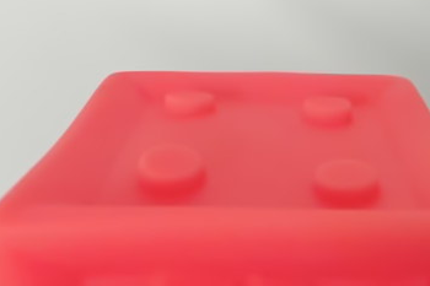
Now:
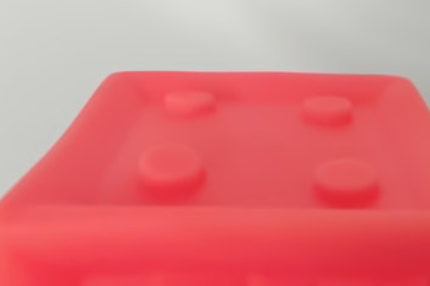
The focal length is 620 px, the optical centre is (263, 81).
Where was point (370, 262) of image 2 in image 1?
moved
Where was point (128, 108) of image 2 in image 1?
moved
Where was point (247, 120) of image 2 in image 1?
moved
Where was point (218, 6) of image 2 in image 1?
hidden
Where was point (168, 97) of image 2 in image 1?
moved
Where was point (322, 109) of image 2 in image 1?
moved
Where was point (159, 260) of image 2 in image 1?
moved
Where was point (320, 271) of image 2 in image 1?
moved
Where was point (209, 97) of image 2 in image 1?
moved
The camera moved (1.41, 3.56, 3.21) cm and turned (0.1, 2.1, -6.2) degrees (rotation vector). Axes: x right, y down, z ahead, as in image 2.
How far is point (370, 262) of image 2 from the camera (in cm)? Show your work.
Same point in image 1: it moved, so can't triangulate
Depth by eye ≈ 6.6 cm
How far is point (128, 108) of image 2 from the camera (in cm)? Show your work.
Same point in image 1: it moved, so can't triangulate
Depth by eye ≈ 9.2 cm
